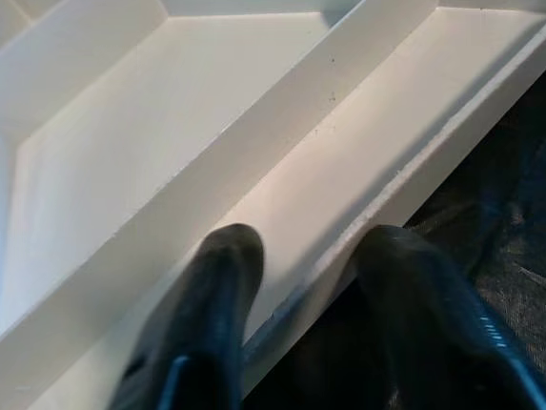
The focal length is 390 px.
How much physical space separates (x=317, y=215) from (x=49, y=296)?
0.284 feet

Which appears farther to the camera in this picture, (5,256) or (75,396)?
(5,256)

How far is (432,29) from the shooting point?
0.153 m

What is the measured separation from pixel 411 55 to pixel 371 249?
0.316ft

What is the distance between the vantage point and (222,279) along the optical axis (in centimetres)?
6.9

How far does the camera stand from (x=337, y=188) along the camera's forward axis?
131 mm

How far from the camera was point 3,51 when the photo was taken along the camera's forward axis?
25.6 centimetres

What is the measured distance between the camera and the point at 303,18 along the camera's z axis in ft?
0.635

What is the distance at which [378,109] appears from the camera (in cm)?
14.4

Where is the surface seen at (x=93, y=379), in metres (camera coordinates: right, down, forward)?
(-0.056, 0.054, 0.119)

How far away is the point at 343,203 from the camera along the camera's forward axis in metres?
0.127

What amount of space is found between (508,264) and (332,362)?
0.174ft

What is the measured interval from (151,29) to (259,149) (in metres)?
0.178

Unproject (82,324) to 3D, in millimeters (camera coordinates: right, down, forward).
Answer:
(-60, 38, 121)

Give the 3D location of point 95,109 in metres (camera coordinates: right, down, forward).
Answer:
(-0.112, -0.061, 0.248)

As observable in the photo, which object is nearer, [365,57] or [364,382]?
[364,382]

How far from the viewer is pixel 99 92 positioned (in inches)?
10.00

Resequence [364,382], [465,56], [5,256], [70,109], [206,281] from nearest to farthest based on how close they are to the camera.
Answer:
[206,281]
[364,382]
[465,56]
[5,256]
[70,109]

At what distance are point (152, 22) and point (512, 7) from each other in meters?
0.216

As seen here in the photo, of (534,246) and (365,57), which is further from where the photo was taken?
(365,57)

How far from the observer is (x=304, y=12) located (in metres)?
0.194

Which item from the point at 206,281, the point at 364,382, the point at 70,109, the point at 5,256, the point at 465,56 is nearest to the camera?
the point at 206,281
